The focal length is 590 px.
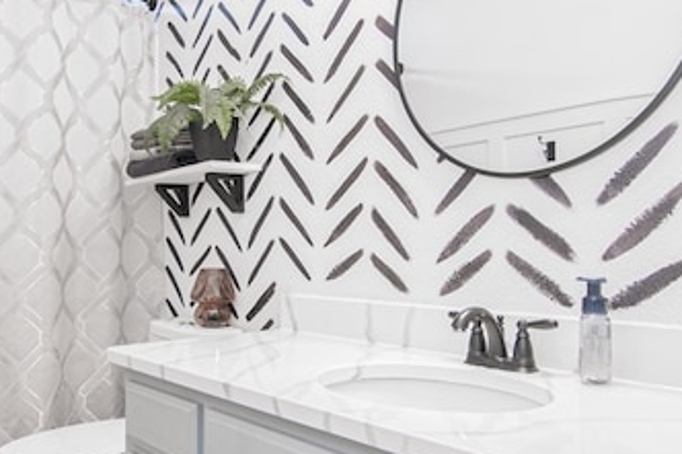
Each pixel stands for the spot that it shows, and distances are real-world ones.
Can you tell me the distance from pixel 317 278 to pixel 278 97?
0.58m

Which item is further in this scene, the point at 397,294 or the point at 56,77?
the point at 56,77

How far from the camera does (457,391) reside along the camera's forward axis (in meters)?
1.23

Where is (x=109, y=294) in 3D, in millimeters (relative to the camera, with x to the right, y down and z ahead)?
(-889, 262, 2220)

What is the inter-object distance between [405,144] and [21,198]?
1.39m

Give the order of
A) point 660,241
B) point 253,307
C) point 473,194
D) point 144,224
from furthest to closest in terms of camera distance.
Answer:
point 144,224, point 253,307, point 473,194, point 660,241

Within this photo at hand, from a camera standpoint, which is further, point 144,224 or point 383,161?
point 144,224

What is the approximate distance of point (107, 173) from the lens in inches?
88.4

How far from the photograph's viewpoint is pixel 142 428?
1.33m

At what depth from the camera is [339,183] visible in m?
1.65

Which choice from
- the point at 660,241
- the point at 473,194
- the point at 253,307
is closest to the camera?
the point at 660,241

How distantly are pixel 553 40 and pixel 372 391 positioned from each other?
0.82m

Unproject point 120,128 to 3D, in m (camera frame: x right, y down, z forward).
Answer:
(-0.87, -0.39, 2.30)

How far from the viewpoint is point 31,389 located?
2006mm

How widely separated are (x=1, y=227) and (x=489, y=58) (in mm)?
1670

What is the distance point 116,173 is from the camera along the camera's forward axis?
7.46 feet

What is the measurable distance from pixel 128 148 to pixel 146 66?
1.18 feet

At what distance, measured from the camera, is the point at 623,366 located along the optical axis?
1.11 metres

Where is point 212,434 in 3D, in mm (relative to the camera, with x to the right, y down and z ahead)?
(-252, 405, 1133)

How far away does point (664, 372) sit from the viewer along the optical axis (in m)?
1.06

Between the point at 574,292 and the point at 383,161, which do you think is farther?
the point at 383,161

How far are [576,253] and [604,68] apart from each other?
36cm

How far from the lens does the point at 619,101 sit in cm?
115
